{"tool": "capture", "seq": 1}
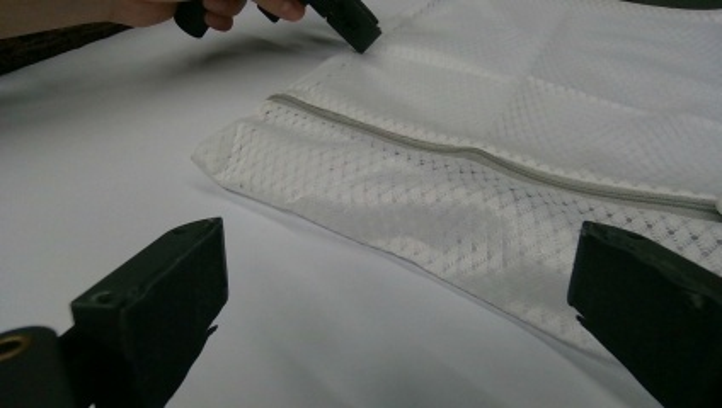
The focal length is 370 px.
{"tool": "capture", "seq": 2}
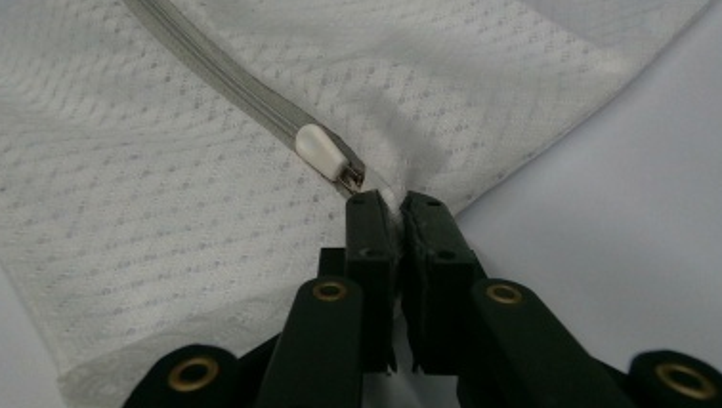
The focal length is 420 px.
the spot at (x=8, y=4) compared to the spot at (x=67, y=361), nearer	spot at (x=67, y=361)
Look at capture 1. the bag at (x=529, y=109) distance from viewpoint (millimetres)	227
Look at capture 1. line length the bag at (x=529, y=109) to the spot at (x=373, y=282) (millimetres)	154
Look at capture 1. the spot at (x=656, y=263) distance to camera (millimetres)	68
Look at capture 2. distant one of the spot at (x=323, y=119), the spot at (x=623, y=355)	spot at (x=323, y=119)
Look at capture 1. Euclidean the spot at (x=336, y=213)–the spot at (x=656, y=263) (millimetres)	127
